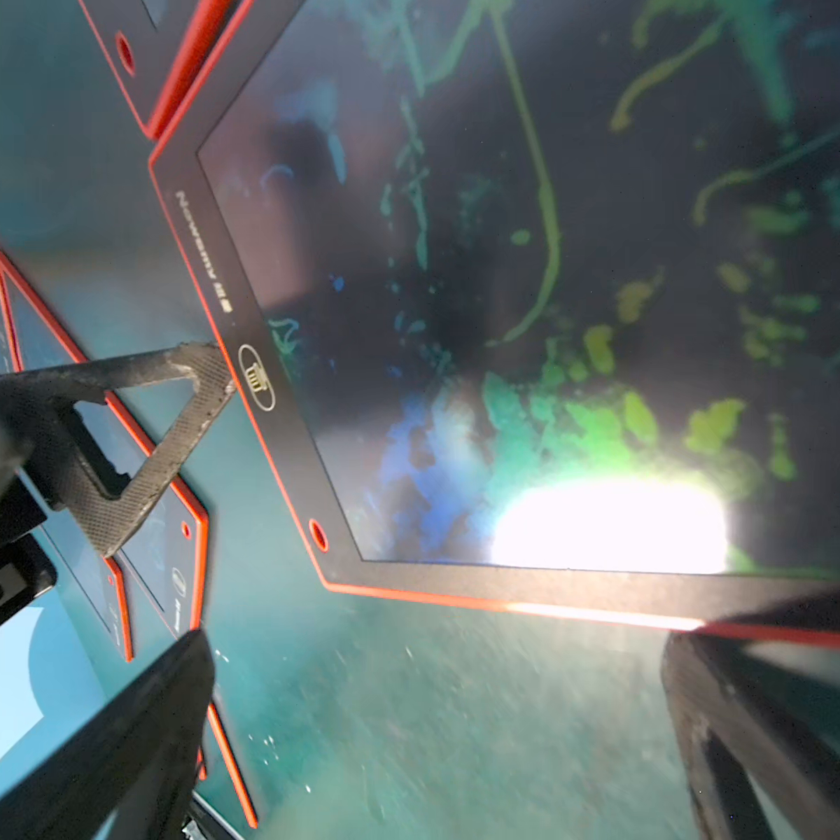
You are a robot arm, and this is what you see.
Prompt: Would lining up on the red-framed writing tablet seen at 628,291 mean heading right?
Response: yes

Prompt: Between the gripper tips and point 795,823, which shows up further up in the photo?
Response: the gripper tips

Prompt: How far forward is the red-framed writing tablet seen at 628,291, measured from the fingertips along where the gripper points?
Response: around 0.5 in

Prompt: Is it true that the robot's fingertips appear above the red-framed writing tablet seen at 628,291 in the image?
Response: no

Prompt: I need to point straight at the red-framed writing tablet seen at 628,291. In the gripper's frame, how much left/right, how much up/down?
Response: right 1.1 in; up 2.7 in

